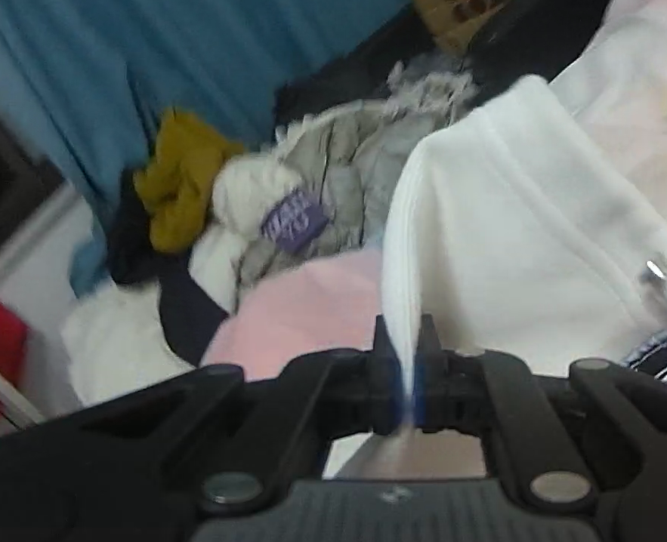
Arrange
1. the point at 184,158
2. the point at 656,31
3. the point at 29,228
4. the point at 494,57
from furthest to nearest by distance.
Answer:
the point at 29,228 > the point at 184,158 > the point at 494,57 > the point at 656,31

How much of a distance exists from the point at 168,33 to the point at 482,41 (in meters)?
0.885

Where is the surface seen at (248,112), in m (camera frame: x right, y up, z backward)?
(-0.245, 0.439, -1.527)

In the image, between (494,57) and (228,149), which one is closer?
(494,57)

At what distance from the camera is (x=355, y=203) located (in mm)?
993

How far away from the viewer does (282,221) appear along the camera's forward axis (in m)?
0.999

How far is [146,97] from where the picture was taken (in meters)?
1.395

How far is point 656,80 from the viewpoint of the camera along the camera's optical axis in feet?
1.467

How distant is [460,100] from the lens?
3.779ft

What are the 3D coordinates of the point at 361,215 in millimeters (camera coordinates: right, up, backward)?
(49, 97, -984)

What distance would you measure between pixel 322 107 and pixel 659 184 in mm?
931

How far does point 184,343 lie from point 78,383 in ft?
1.007

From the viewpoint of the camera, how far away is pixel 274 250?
40.27 inches

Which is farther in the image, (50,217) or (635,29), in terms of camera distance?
(50,217)

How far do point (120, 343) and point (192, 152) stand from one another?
1.373ft

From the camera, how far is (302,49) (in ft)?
5.040

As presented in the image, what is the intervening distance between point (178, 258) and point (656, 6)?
0.951 metres

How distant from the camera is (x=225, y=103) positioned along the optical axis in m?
1.485

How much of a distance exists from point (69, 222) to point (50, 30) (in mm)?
519

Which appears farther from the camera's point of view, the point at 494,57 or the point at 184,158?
the point at 184,158

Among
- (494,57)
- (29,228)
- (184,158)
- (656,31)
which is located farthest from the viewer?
(29,228)

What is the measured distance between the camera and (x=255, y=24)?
1488mm

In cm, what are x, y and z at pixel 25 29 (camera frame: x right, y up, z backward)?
(-81.5, 58.3, -119.7)
